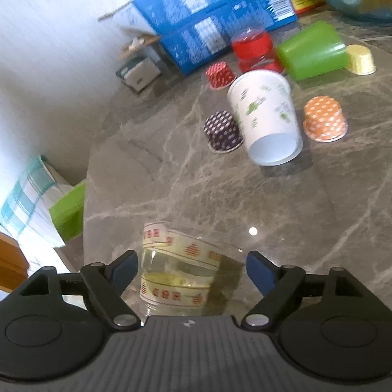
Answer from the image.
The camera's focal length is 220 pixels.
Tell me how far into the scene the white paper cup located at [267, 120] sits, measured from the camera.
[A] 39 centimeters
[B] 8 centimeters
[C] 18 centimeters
[C]
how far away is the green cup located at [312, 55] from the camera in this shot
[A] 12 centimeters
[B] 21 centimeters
[B]
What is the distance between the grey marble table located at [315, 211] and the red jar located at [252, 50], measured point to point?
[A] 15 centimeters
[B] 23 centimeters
[B]
